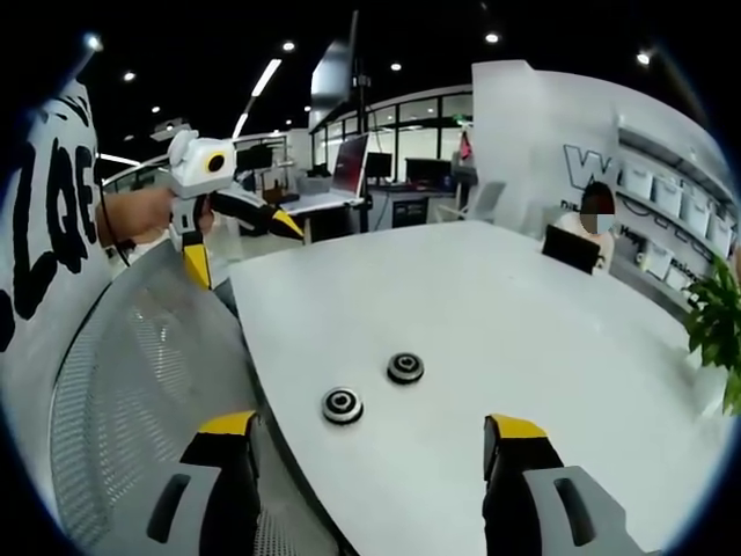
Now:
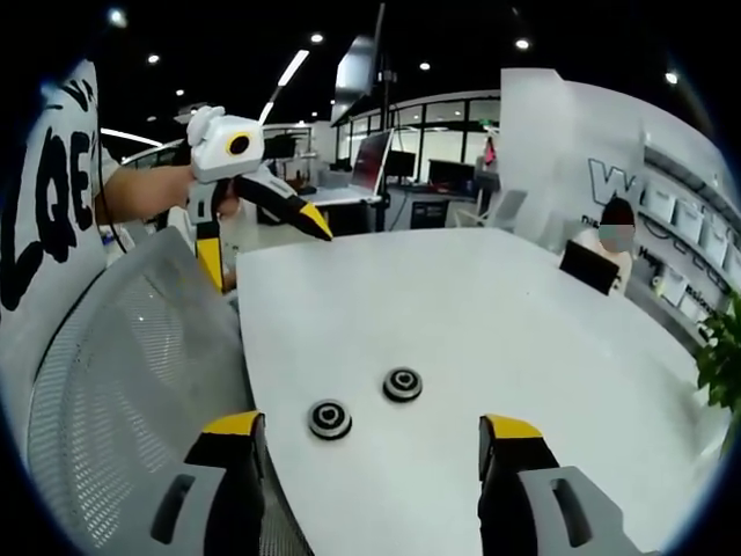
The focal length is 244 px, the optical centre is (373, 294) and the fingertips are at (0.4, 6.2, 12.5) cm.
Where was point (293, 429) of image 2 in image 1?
[308, 416]
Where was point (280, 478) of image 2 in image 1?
[301, 466]
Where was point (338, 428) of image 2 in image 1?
[351, 412]
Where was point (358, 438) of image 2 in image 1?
[369, 422]
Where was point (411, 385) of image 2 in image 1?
[413, 367]
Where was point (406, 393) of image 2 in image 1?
[410, 375]
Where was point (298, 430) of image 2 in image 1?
[313, 417]
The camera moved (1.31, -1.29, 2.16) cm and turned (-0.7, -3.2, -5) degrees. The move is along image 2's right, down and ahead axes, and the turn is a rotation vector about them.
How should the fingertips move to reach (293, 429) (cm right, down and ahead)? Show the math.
Same point in image 1: (308, 416)
Lens distortion: too large to triangulate
Depth ≈ 21.2 cm
Right of the camera ≈ -8.1 cm
Down from the camera ≈ 13.7 cm
From the fingertips = (right, down, depth) - fingertips = (-8.1, 13.7, 21.2) - (0.4, 6.2, 12.5) = (-8.5, 7.5, 8.7) cm
Between the fingers? no
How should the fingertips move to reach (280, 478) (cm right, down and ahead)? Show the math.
Same point in image 1: (301, 466)
Lens distortion: too large to triangulate
Depth ≈ 16.3 cm
Right of the camera ≈ -8.4 cm
Down from the camera ≈ 16.7 cm
From the fingertips = (right, down, depth) - fingertips = (-8.4, 16.7, 16.3) - (0.4, 6.2, 12.5) = (-8.8, 10.5, 3.8) cm
Between the fingers? no
